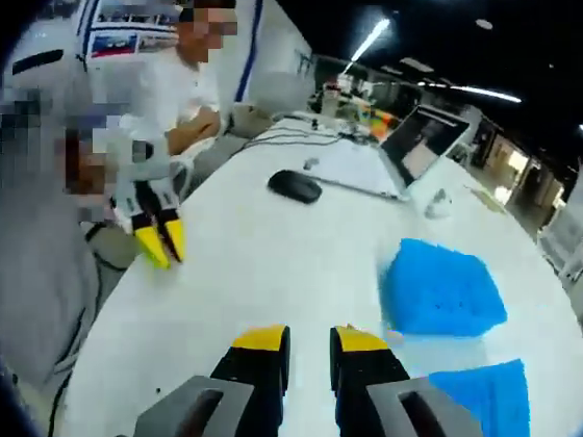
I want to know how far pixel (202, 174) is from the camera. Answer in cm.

I'd estimate 65.5 cm.

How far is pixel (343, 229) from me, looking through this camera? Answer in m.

I'd say 0.341 m.

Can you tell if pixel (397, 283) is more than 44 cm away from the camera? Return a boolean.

false

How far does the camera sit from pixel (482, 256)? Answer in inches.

About 13.6 in from the camera.

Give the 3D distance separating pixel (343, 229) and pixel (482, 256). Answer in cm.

Approximately 34.6 cm.

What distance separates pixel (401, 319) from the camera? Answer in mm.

It's roughly 201 mm from the lens.

